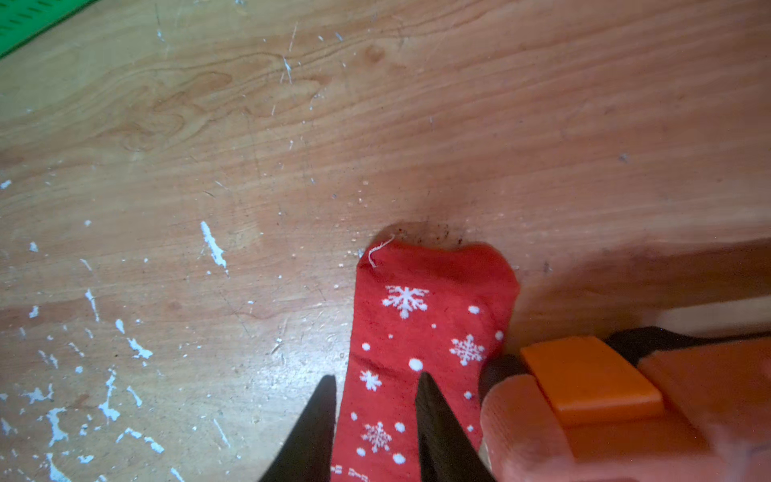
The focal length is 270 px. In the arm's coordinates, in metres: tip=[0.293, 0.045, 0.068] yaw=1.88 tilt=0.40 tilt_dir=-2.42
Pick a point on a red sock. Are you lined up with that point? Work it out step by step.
Red sock: at (432, 300)
Going straight down, the gripper lands at: (394, 331)
Error right in the picture: about 0.019 m
Error up in the picture: about 0.017 m
Picture right, in the arm's axes = (cos(yaw), sin(yaw)) = (cos(1.88), sin(1.88)) = (-0.304, 0.953)
Picture up, in the arm's axes = (-sin(yaw), cos(yaw)) = (-0.953, -0.304)
Move = error right * picture right + error up * picture up = 0.019 * (-0.304, 0.953) + 0.017 * (-0.953, -0.304) = (-0.022, 0.013) m
New position = tip + move = (0.293, 0.045) + (-0.022, 0.013) = (0.271, 0.058) m
Length of the move = sqrt((-0.022)^2 + 0.013^2) = 0.026 m
Lined up (within 0.02 m)? 0.026 >= 0.02, so no
